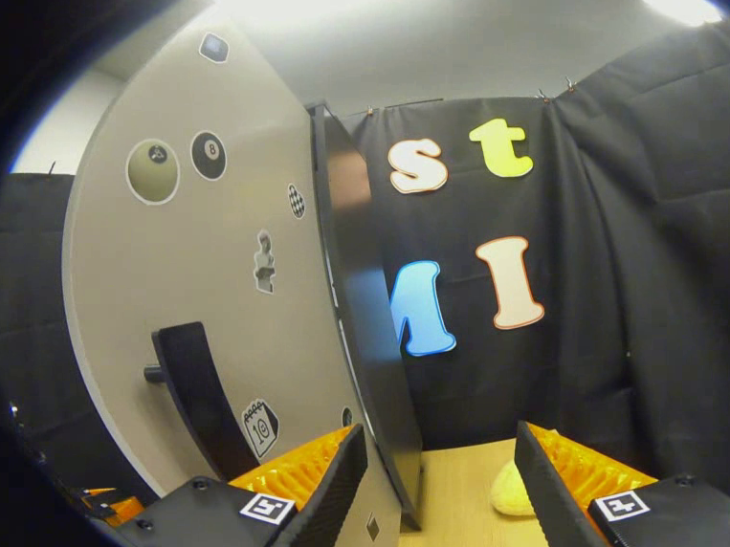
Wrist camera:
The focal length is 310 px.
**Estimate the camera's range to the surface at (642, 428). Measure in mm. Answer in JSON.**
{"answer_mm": 485}

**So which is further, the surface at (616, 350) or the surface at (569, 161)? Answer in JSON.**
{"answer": "surface at (569, 161)"}

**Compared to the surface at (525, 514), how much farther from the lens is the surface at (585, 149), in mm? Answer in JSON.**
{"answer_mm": 376}

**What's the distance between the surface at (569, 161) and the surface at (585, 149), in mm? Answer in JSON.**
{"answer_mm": 77}

